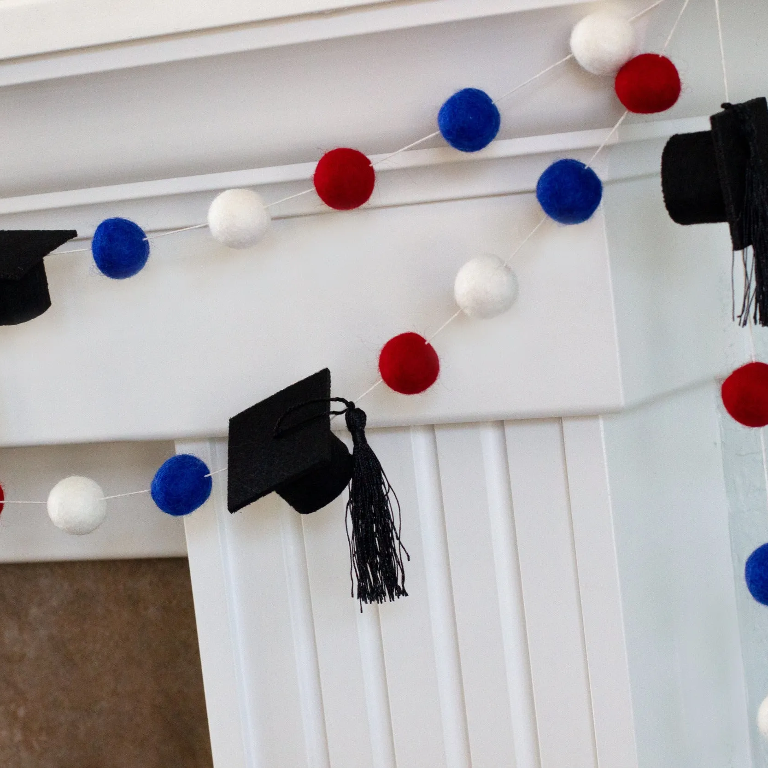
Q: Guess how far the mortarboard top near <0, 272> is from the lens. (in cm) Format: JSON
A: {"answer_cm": 67.9}
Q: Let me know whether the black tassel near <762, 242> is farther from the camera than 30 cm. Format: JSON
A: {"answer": true}
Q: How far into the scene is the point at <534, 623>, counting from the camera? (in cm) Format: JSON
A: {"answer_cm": 70.1}
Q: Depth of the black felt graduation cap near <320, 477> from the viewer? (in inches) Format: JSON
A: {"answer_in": 26.5}
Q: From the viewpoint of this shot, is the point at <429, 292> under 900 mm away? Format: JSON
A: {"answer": true}
